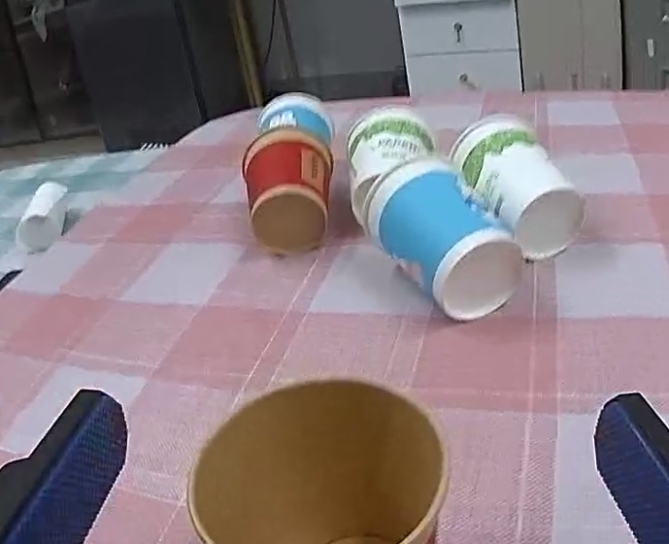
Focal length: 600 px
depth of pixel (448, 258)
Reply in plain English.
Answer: Seen from the camera, pixel (448, 258) lies at a depth of 0.30 metres.
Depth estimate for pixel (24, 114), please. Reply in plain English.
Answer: The depth of pixel (24, 114) is 2.41 metres.
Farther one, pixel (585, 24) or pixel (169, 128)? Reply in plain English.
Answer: Measured from the camera, the farther of pixel (585, 24) and pixel (169, 128) is pixel (169, 128).
